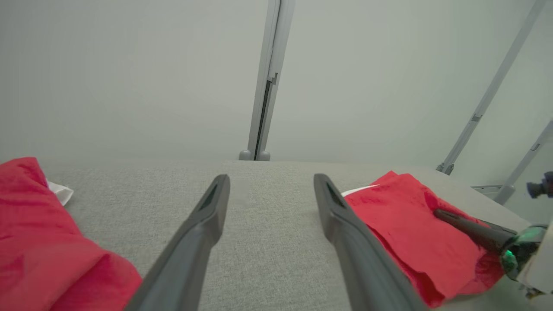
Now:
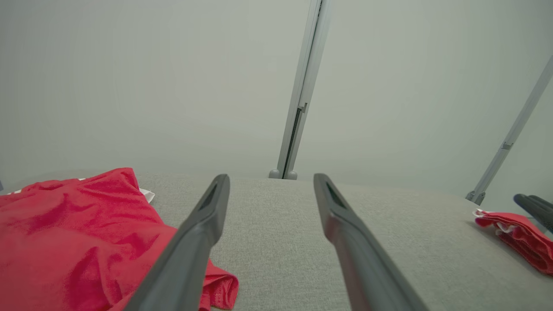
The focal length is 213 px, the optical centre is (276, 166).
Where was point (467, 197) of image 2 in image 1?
[438, 168]
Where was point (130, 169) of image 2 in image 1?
[33, 159]
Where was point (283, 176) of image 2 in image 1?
[255, 157]
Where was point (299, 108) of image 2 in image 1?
[268, 80]
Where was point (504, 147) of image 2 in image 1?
[474, 119]
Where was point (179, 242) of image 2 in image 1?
on the gripper
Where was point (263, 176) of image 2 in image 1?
[232, 157]
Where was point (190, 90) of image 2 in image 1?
[135, 57]
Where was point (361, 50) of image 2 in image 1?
[336, 12]
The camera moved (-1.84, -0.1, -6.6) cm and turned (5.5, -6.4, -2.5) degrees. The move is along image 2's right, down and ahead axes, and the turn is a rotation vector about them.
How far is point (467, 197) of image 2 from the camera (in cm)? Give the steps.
Match in image 1: (438, 168)
Lens distortion: too large to triangulate
Estimated depth ≈ 104.5 cm
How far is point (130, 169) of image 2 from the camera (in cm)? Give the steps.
Match in image 1: (33, 159)
Lens distortion: too large to triangulate
Estimated depth ≈ 29.5 cm
